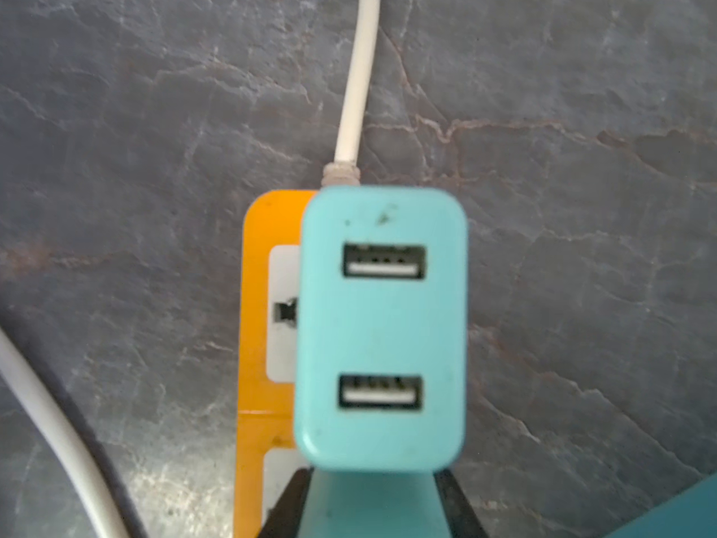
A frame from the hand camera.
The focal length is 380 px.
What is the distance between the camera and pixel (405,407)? 5.6 centimeters
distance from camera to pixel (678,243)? 13.2 centimeters
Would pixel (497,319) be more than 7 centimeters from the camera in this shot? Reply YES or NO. YES
